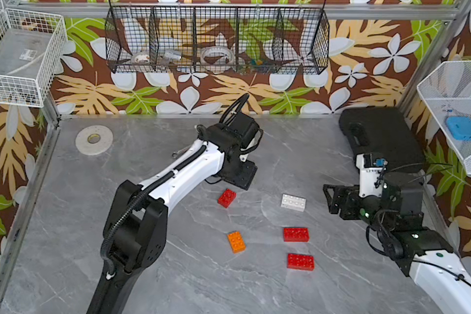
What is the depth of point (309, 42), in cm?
100.1
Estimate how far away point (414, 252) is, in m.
0.57
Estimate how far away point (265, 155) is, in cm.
113.2
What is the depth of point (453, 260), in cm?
55.2
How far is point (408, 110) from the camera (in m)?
1.21
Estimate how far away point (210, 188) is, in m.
1.05
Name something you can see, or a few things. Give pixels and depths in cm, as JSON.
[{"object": "white tape roll", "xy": [92, 139], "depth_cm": 115.7}, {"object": "blue object in basket", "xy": [463, 128], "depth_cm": 83.6}, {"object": "black wire basket", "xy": [196, 32], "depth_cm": 98.3}]
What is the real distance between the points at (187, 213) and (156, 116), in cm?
41.5
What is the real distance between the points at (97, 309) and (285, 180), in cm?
64.4
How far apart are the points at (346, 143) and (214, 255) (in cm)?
56.4
